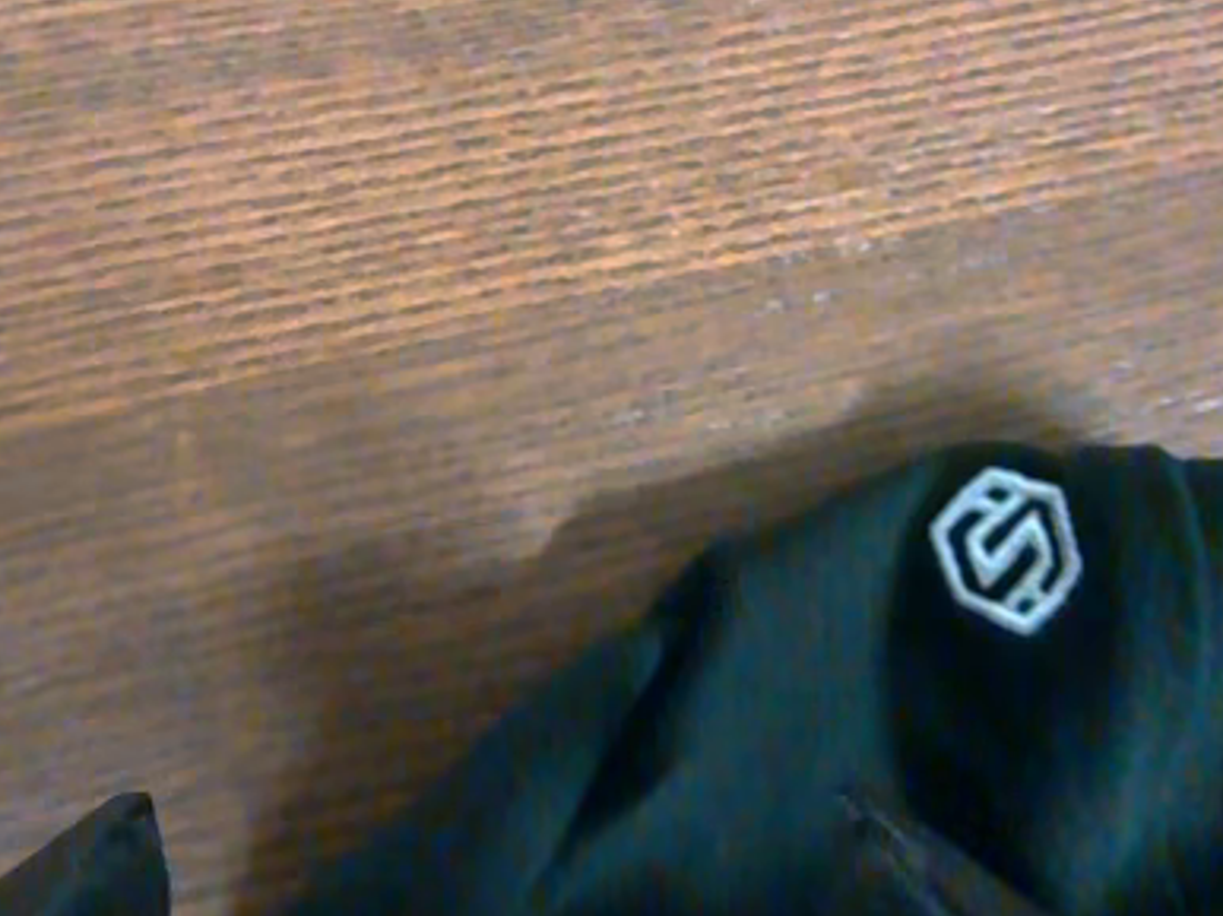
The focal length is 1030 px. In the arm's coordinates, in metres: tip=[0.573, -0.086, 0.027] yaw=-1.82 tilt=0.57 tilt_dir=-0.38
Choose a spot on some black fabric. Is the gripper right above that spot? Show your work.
Black fabric: at (581, 904)
Where the gripper would land: (480, 804)
Gap right in the image ≈ 0.012 m
Gap up in the image ≈ -0.012 m
Image right, in the arm's axes = (cos(yaw), sin(yaw)) = (cos(-1.82), sin(-1.82)) = (-0.247, -0.969)
Image up, in the arm's axes = (-sin(yaw), cos(yaw)) = (0.969, -0.247)
Move = gap right × image right + gap up × image up = 0.012 × (-0.247, -0.969) + (-0.012) × (0.969, -0.247) = (-0.015, -0.009) m
New position = tip + move = (0.573, -0.086) + (-0.015, -0.009) = (0.558, -0.095) m
Distance to move = √((-0.015)² + (-0.009)²) = 0.017 m
Lined up (within 0.02 m)? 0.017 < 0.02, so yes
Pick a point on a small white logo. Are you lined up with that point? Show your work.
Small white logo: at (1002, 543)
Where the gripper would land: (480, 804)
Gap right in the image ≈ 0.061 m
Gap up in the image ≈ 0.030 m
Image right, in the arm's axes = (cos(yaw), sin(yaw)) = (cos(-1.82), sin(-1.82)) = (-0.247, -0.969)
Image up, in the arm's axes = (-sin(yaw), cos(yaw)) = (0.969, -0.247)
Move = gap right × image right + gap up × image up = 0.061 × (-0.247, -0.969) + 0.030 × (0.969, -0.247) = (0.014, -0.067) m
New position = tip + move = (0.573, -0.086) + (0.014, -0.067) = (0.587, -0.153) m
Distance to move = √(0.014² + (-0.067)²) = 0.068 m
Lined up (within 0.02 m)? 0.068 ≥ 0.02, so no
